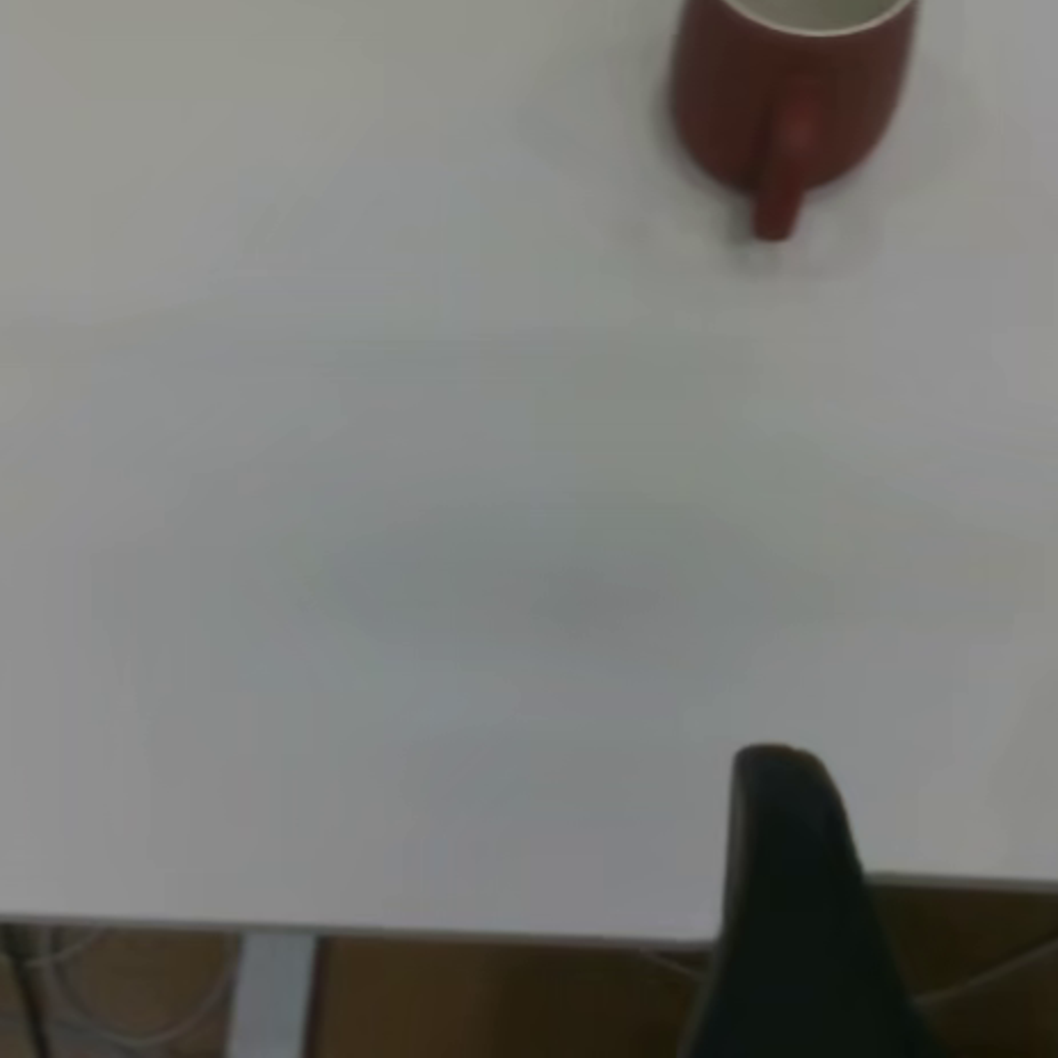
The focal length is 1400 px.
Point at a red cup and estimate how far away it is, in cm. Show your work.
Position in the image: (791, 53)
Opposite edges: (672, 100), (896, 100)
Size in the image = 896 - 672 = 224 px
Actual size ≈ 8.3 cm
Distance from the camera = focal length × actual size / size in the image = 1400 × 8.3 / 224 = 51.9 cm
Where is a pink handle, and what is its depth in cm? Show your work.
Position in the image: (791, 145)
Opposite edges: (774, 241), (802, 81)
Size in the image = √((802 - 774)² + (241 - 81)²) = 162 px
Actual size ≈ 5.7 cm
Distance from the camera = focal length × actual size / size in the image = 1400 × 5.7 / 162 = 49.3 cm
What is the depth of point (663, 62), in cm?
56.3
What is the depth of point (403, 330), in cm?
51.4
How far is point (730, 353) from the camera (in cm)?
50.7
